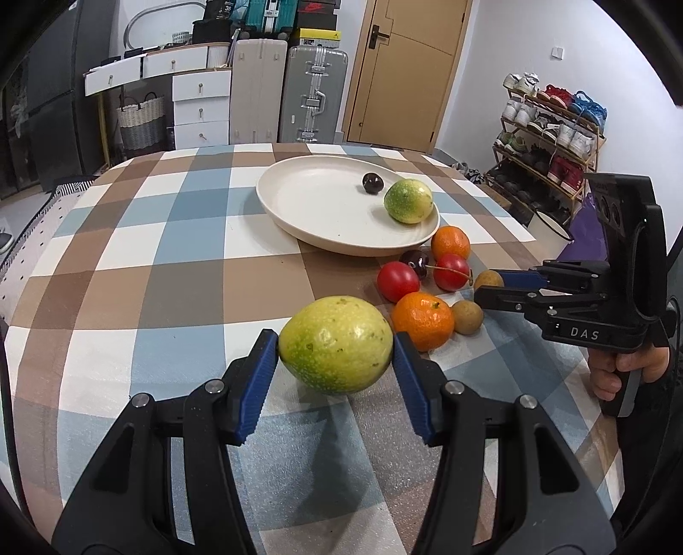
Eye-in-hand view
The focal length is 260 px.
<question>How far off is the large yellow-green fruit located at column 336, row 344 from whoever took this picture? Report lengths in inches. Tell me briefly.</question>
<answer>Close to 4.0 in.</answer>
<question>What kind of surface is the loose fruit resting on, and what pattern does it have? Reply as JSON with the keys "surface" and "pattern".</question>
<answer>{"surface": "table", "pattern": "checked"}</answer>
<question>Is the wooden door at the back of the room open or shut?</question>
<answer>Shut</answer>
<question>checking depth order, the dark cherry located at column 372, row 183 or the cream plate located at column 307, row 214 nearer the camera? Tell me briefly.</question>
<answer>the cream plate</answer>
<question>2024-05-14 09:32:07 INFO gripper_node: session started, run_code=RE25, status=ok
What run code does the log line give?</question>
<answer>RE25</answer>
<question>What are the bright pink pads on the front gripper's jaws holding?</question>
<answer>The pads are blue; they hold a yellow-green fruit</answer>
